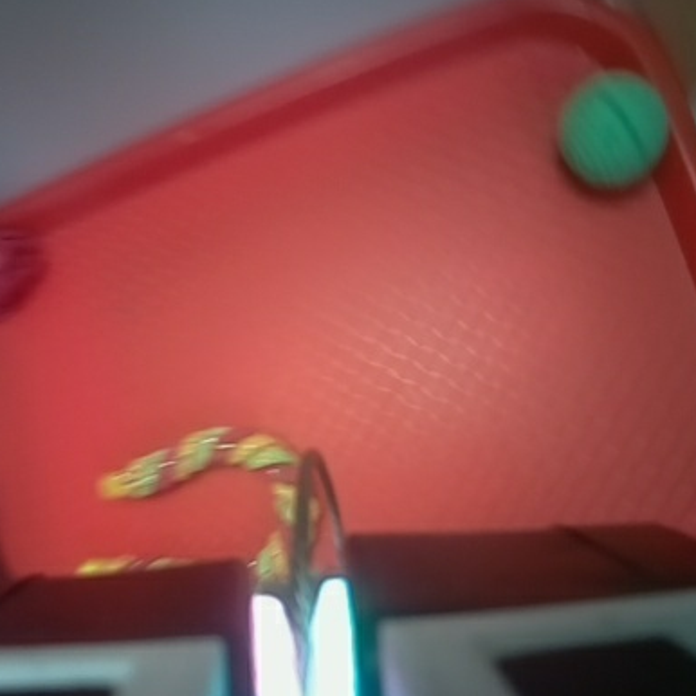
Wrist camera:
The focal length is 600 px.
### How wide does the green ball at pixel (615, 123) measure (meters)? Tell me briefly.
Roughly 0.039 meters.

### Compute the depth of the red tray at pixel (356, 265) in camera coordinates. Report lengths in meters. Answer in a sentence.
That's 0.272 meters.

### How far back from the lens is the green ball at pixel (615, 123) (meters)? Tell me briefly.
0.211 meters, roughly.

